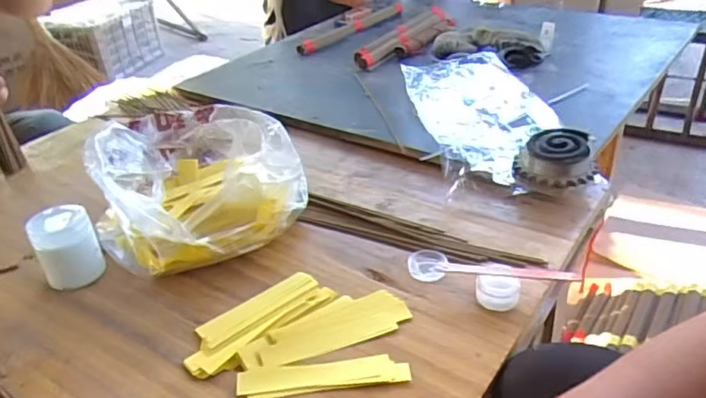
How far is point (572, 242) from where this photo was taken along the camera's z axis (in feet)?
1.816

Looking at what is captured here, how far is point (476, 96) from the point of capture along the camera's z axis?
2.511 feet

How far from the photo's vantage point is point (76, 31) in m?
2.166

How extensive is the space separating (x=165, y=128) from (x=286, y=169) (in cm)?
20.0

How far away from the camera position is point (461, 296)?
0.507 meters

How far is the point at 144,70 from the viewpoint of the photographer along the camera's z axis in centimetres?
249.6

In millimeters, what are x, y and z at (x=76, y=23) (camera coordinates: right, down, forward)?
(-1065, -674, 2161)

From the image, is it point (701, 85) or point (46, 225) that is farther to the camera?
point (701, 85)

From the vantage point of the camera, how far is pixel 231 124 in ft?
2.174

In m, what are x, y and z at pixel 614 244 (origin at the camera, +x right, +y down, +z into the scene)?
(0.543, 0.094, 1.165)

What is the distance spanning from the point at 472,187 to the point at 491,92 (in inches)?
8.45

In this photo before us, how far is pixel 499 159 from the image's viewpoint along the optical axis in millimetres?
650

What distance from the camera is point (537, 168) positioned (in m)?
0.606

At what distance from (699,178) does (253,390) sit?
133.4cm

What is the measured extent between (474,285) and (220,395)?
0.777ft

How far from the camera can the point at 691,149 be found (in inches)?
58.09

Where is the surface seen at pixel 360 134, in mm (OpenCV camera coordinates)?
(11, -86, 757)

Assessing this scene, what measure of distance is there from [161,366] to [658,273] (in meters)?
1.009

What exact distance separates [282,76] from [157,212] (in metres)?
0.495

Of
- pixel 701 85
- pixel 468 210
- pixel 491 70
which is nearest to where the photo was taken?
pixel 468 210

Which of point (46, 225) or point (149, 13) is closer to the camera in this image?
point (46, 225)

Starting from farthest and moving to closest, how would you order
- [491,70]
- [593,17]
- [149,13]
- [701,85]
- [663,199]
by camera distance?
[149,13] → [701,85] → [663,199] → [593,17] → [491,70]

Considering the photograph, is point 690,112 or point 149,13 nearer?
point 690,112
